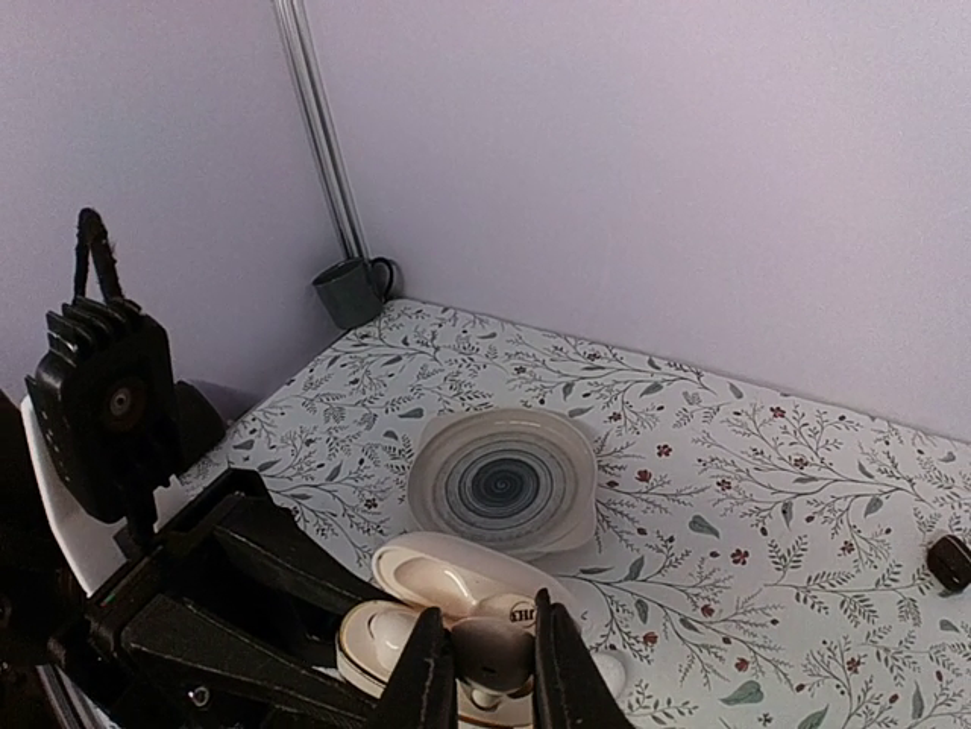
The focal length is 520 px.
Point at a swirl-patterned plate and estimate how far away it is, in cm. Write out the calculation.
Position in the image: (504, 479)
Edge pixels: (408, 482), (595, 482)
Apparent size = 595 - 408 = 187 px
True size ~ 18.1 cm
Distance from the camera = focal length * true size / apparent size = 520 * 18.1 / 187 = 50.3 cm
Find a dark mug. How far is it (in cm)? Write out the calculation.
Position in the image: (349, 289)
Edge pixels: (325, 306), (393, 272)
Apparent size = sqrt((393 - 325)**2 + (306 - 272)**2) = 76 px
True size ~ 12.1 cm
Distance from the camera = focal length * true size / apparent size = 520 * 12.1 / 76 = 82.8 cm
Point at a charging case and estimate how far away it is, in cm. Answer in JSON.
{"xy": [419, 568], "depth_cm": 11.2}
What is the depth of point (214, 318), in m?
0.657
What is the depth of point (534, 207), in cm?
59.9
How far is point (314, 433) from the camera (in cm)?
60.7
